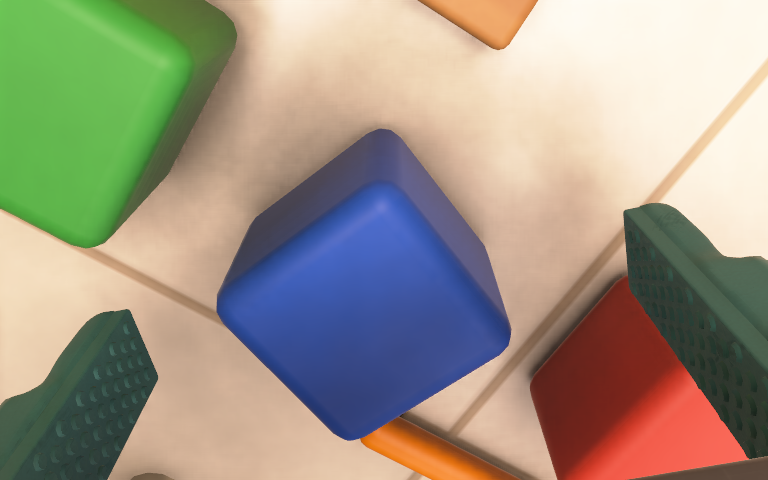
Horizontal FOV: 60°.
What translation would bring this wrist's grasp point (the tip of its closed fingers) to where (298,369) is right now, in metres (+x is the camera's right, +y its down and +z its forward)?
(-0.017, 0.015, -0.005)

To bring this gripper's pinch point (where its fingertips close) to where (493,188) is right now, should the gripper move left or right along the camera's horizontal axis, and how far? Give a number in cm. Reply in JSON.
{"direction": "right", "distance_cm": 3.1}

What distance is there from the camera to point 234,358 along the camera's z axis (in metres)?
0.206

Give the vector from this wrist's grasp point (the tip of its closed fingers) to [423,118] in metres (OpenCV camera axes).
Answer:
(0.012, -0.045, 0.022)

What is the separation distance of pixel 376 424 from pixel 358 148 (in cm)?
6.5

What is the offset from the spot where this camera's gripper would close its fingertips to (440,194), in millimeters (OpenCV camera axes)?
(16, -25, 18)

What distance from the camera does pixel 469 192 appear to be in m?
0.183

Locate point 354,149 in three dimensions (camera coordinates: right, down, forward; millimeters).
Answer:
(-7, -22, 165)

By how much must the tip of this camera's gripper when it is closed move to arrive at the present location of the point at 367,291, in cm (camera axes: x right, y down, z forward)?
(-0.2, -0.2, -1.3)

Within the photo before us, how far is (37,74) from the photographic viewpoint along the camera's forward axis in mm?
121

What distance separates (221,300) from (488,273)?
0.206ft

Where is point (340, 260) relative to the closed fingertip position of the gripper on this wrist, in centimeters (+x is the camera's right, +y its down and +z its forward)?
(-0.7, -0.9, -1.6)

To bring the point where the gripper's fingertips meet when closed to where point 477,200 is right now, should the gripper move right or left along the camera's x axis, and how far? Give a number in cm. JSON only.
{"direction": "right", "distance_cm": 2.7}

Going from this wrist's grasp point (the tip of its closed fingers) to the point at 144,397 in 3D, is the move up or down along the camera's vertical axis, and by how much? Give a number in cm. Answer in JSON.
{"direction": "down", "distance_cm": 2.2}

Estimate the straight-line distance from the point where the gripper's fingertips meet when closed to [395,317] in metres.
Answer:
0.012

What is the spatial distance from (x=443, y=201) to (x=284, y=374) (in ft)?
0.189

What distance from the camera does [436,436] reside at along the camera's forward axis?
214 millimetres

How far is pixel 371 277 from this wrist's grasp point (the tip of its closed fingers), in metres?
0.016

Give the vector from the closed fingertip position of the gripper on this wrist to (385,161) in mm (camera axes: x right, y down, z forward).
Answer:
(2, -30, -6)

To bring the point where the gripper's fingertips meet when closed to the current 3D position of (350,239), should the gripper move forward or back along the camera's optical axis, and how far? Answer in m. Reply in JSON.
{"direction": "back", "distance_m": 0.018}
